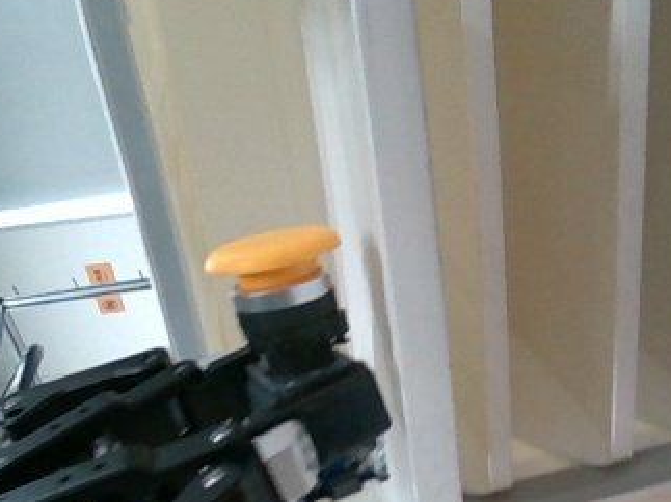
What's the range from the camera to the tiny yellow-capped push button? (in mm)

244 mm

Give an estimate of the overall length of the tiny yellow-capped push button. (in mm)

37 mm

